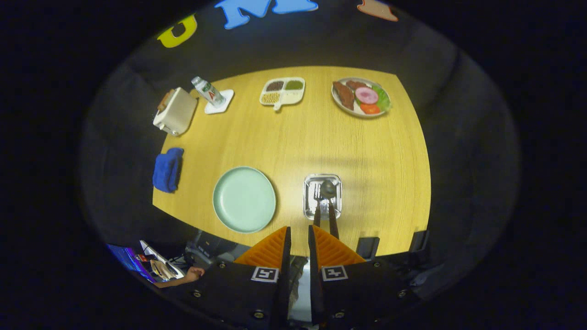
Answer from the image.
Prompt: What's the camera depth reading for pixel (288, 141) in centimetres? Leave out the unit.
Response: 43.4

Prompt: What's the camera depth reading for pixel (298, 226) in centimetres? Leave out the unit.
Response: 36.6

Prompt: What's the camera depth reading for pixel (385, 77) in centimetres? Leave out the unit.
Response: 43.7

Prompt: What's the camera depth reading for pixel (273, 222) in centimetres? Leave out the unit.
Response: 38.2

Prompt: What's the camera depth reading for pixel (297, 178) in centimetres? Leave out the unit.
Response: 40.1

